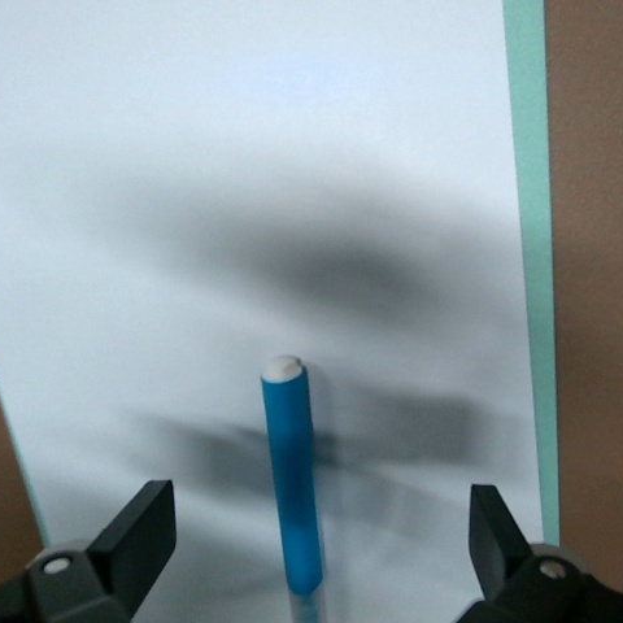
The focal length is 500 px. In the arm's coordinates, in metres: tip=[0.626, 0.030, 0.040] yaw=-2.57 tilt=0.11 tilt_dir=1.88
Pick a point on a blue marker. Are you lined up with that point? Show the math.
Blue marker: at (293, 478)
Going straight down, the gripper lands at: (335, 438)
Gap right in the picture ≈ -0.016 m
Gap up in the picture ≈ -0.011 m
Picture right, in the arm's axes = (cos(yaw), sin(yaw)) = (cos(-2.57), sin(-2.57)) = (-0.841, -0.541)
Picture up, in the arm's axes = (-sin(yaw), cos(yaw)) = (0.541, -0.841)
Move = gap right * picture right + gap up * picture up = -0.016 * (-0.841, -0.541) + (-0.011) * (0.541, -0.841) = (0.008, 0.018) m
Target = tip + move = (0.626, 0.030) + (0.008, 0.018) = (0.634, 0.048) m
Distance to move = sqrt(0.008^2 + 0.018^2) = 0.01970 m
Lined up (within 0.02 m)? 0.01970 < 0.02, so yes
